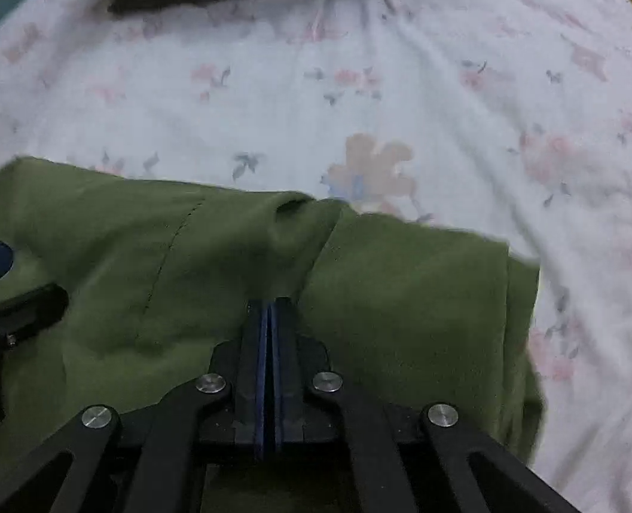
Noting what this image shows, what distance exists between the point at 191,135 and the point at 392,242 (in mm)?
149

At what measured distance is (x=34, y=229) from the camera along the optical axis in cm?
13.7

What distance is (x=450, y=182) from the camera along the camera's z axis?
18.5 centimetres

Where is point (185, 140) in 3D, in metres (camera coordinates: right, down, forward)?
(-0.080, -0.071, 0.209)

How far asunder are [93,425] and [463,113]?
23.5 centimetres

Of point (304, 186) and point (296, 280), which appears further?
point (304, 186)

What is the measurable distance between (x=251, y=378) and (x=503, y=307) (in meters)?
0.082

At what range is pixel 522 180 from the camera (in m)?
0.180

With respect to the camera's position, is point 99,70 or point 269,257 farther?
point 99,70

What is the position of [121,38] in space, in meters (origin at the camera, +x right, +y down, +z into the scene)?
(-0.183, -0.208, 0.270)

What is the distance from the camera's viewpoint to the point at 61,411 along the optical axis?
116mm

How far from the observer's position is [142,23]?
279mm

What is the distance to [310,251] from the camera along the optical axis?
0.129 meters

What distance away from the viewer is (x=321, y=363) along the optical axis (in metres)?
0.092

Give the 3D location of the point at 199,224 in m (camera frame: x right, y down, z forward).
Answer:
(-0.042, -0.011, 0.128)

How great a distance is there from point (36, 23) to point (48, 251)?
15.29 inches

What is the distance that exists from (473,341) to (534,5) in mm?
363

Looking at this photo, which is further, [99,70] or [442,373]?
[99,70]

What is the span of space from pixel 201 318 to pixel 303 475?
0.211 feet

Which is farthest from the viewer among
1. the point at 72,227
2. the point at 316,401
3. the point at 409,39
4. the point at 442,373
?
the point at 409,39

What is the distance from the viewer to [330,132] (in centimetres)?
20.6

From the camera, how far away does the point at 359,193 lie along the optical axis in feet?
0.614

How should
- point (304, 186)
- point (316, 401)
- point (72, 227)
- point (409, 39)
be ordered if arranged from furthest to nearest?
point (409, 39), point (304, 186), point (72, 227), point (316, 401)
